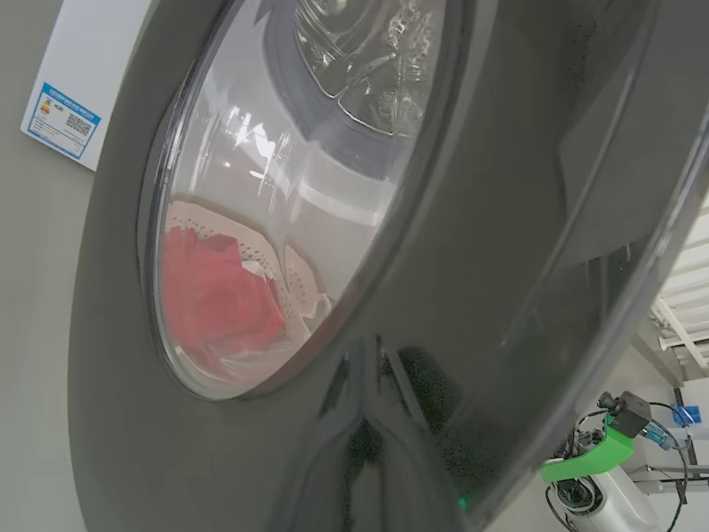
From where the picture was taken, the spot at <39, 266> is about 0.53 m away.
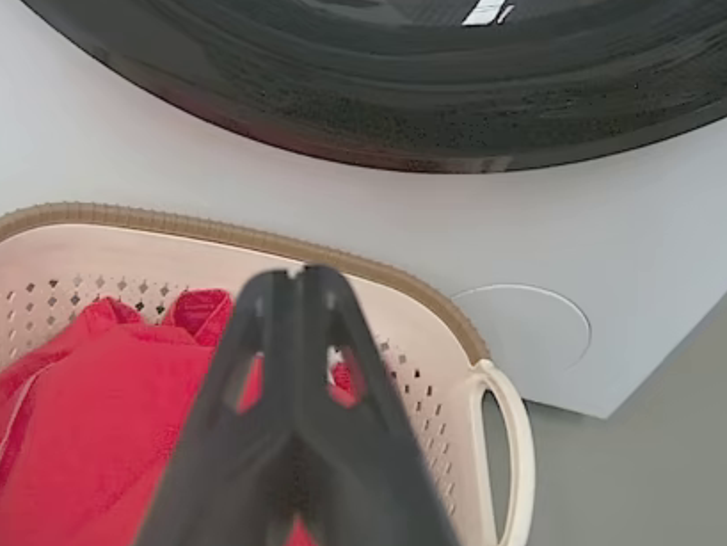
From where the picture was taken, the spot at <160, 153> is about 0.45 m away.
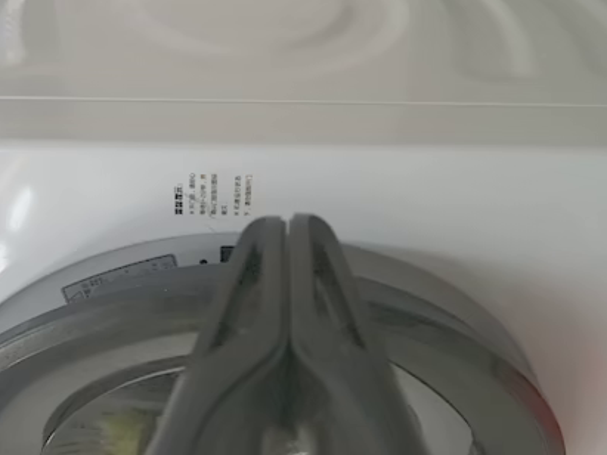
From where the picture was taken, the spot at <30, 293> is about 0.44 m away.
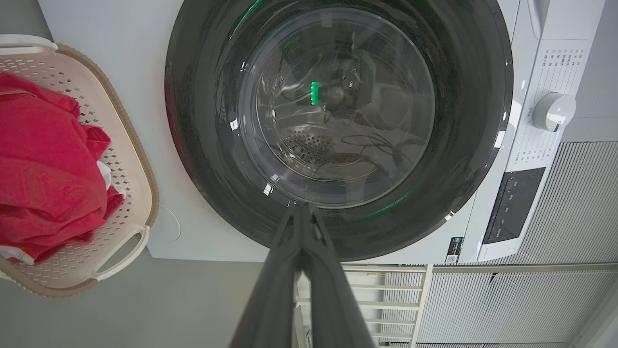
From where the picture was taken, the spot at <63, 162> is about 0.27 m away.
